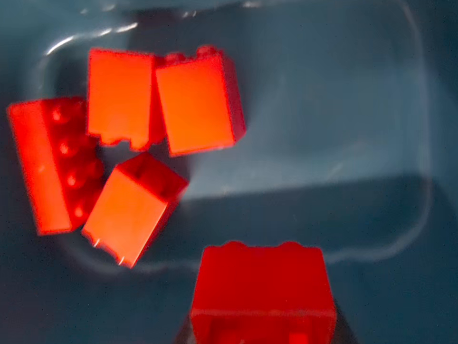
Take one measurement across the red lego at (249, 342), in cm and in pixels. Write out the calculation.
Real span ≈ 2.7 cm
Edge pixels: (197, 342), (329, 342)
Apparent span = 329 - 197 = 132 px
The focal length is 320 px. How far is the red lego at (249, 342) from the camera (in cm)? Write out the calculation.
Depth = focal length · real span / apparent span = 320 · 2.7 / 132 = 6.5 cm
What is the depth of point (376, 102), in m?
0.16
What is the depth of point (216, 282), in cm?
7.3
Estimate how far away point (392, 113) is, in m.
0.16
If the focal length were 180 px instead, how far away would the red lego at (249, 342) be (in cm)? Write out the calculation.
Depth = focal length · real span / apparent span = 180 · 2.7 / 132 = 3.7 cm
